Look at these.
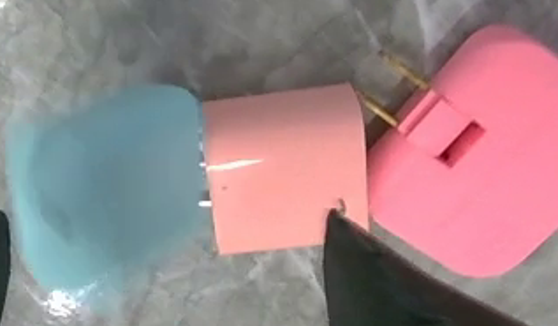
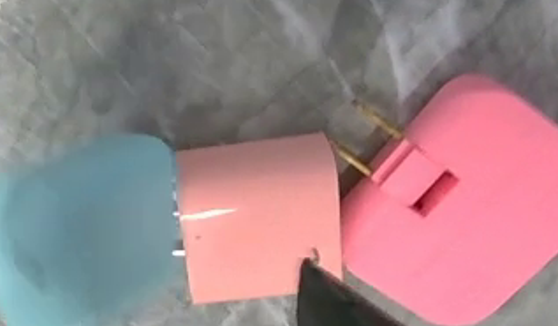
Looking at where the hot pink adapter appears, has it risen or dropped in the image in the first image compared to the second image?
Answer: risen
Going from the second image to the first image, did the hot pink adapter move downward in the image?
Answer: no
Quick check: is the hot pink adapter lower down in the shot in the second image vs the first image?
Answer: yes
